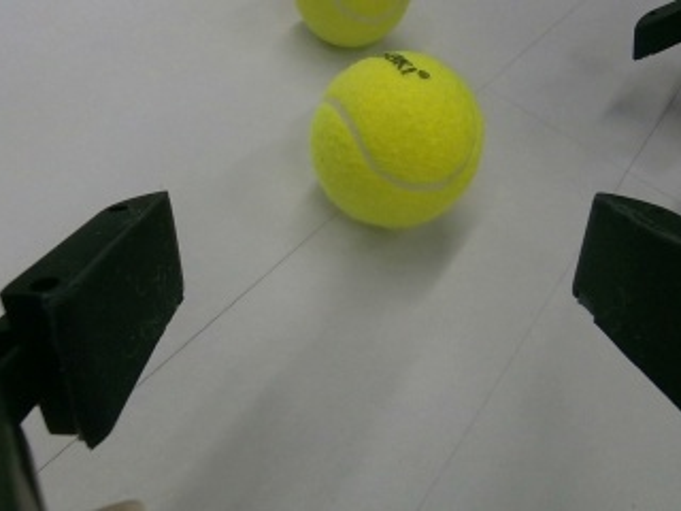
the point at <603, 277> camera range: 8.7 cm
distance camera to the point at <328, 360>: 16.3 cm
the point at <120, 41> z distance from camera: 24.5 cm
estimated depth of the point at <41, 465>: 13.4 cm
